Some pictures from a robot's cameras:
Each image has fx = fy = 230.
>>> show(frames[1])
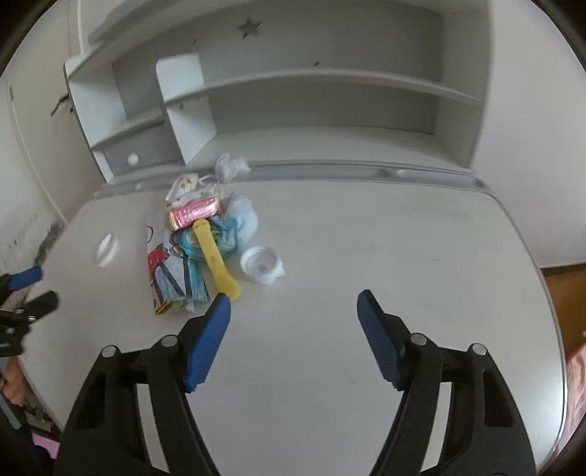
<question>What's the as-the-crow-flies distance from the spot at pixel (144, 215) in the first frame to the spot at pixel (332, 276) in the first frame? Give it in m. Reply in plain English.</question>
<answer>It comes to 0.270 m.</answer>
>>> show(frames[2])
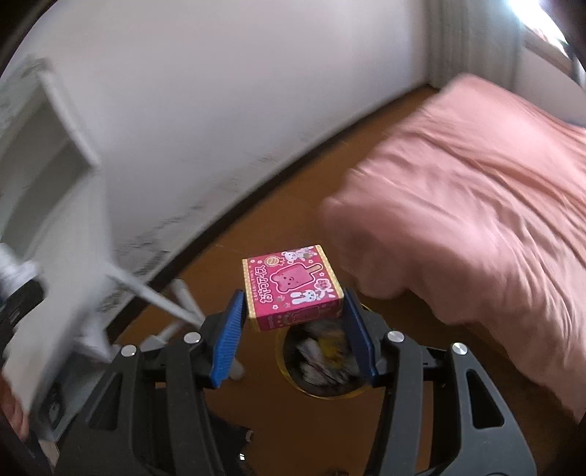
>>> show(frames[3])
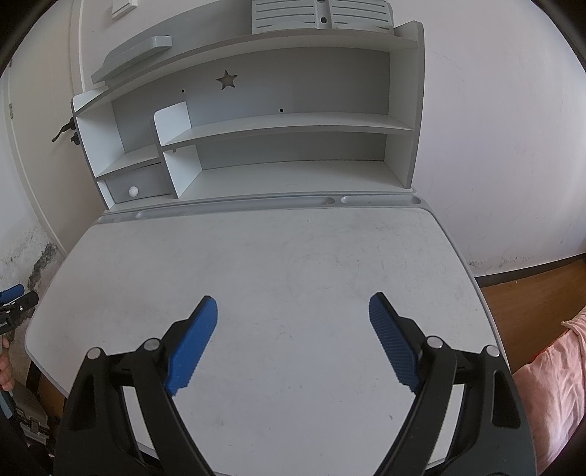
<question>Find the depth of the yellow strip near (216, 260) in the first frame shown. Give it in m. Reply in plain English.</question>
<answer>The camera is 0.178 m from the yellow strip near (216, 260) in the first frame shown.</answer>
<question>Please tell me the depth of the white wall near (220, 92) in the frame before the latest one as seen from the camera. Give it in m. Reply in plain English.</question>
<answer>Maybe 0.643 m.</answer>
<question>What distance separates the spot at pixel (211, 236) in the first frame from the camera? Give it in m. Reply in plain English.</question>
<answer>It's 0.186 m away.</answer>
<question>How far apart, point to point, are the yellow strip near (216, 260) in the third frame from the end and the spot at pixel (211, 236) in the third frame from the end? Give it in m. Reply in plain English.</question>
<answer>Looks like 0.023 m.</answer>
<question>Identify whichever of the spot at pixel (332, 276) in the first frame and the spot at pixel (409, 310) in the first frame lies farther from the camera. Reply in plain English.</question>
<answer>The farther one is the spot at pixel (332, 276) in the first frame.</answer>
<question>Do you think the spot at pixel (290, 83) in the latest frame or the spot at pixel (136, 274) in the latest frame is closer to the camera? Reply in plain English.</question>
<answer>The spot at pixel (136, 274) in the latest frame, it seems.</answer>
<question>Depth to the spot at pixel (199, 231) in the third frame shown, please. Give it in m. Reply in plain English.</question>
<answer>About 0.348 m from the camera.</answer>
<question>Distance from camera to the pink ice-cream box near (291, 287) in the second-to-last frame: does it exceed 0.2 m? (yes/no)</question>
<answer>no</answer>
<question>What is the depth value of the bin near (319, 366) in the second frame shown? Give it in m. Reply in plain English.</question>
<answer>Estimated at 0.541 m.</answer>
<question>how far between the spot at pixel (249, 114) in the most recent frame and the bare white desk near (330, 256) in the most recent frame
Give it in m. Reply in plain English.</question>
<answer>Straight line: 0.387 m.</answer>
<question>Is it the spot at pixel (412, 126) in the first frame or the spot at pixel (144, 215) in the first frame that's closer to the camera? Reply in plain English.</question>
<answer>The spot at pixel (144, 215) in the first frame is closer to the camera.</answer>
